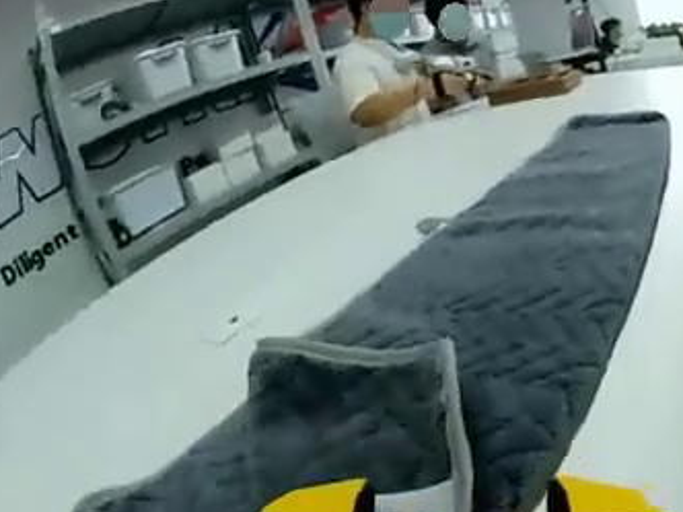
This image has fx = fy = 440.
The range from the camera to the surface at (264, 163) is 259.5 cm.
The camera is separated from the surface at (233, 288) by 46.8 cm.
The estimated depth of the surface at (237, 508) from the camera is 15.2 cm.
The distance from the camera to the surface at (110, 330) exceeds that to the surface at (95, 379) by 15.0 cm.
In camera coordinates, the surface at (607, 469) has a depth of 11.6 cm.
